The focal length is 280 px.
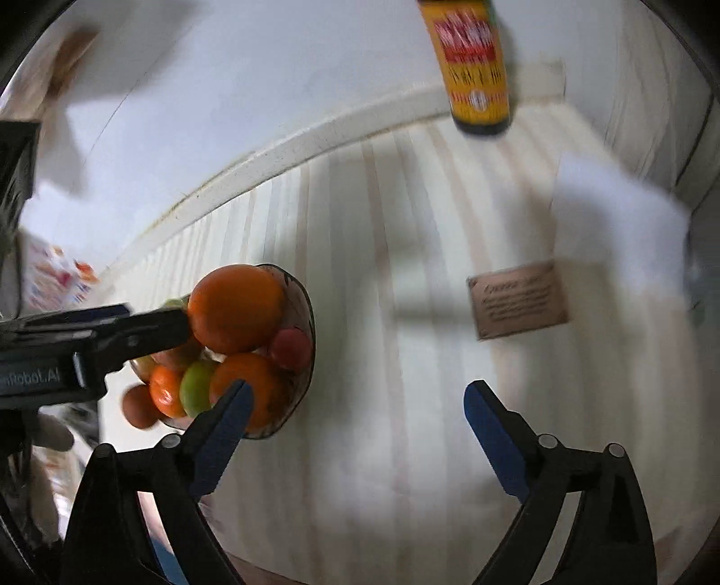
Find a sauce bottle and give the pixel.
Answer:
(475, 68)

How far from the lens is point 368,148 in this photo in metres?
0.276

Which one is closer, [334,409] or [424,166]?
[334,409]

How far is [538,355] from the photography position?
15.9cm

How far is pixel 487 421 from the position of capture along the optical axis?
0.087 m

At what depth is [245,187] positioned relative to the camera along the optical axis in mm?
338

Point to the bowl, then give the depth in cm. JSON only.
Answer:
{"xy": [308, 311], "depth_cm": 20.4}

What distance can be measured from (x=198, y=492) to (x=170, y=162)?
1.272 ft

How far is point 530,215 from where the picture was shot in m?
0.187

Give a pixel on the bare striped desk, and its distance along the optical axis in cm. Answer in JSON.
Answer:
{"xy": [405, 315], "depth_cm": 20.6}

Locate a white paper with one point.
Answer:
[617, 216]

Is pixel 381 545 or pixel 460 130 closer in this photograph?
pixel 381 545

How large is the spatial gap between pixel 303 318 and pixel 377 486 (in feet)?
0.459

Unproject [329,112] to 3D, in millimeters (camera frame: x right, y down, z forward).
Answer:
(-32, -220, 260)

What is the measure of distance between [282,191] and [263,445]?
10.98 inches

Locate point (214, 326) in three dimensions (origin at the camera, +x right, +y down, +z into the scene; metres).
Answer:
(-0.103, 0.015, 0.182)

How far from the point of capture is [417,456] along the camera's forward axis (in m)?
0.171

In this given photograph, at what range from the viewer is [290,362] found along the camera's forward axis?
0.181 meters

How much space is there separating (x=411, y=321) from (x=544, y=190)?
166 millimetres

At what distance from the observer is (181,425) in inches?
9.48

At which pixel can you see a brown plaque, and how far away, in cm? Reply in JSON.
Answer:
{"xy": [518, 299], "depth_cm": 17.5}

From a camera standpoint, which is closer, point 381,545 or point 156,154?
point 381,545
